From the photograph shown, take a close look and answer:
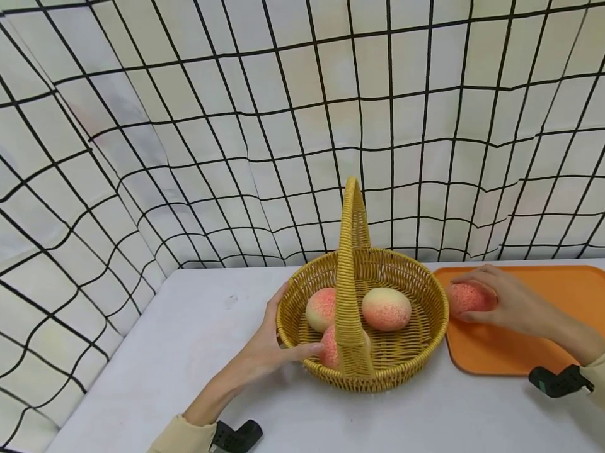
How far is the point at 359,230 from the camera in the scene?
1.688 feet

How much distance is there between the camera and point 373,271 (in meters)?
0.57

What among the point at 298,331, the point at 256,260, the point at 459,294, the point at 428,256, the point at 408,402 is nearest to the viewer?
the point at 408,402

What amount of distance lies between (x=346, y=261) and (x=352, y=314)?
55mm

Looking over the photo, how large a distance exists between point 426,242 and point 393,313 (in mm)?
244

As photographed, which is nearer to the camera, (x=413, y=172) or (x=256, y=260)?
(x=413, y=172)

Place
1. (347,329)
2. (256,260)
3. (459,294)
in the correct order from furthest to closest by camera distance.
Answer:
1. (256,260)
2. (459,294)
3. (347,329)

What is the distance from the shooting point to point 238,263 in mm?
729

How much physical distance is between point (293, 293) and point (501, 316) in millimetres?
309

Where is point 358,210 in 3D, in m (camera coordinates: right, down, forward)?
(0.090, -0.029, 0.484)

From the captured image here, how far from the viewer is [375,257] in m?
0.55

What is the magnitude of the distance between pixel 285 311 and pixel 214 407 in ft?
0.53

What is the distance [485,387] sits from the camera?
0.39m

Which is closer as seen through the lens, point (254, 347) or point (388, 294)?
point (254, 347)

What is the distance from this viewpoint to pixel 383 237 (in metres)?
0.63

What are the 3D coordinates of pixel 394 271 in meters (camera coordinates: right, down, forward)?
(0.166, 0.092, 0.542)

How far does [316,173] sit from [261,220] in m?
0.17

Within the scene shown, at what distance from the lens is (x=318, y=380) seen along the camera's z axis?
443 mm

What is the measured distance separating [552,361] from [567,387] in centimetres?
7.6

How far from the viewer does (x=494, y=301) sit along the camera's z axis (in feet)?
1.39

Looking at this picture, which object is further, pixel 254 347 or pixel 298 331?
pixel 298 331

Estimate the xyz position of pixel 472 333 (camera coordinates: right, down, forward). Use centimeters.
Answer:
(26.4, 18.6, 45.2)

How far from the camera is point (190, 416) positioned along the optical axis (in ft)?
1.17
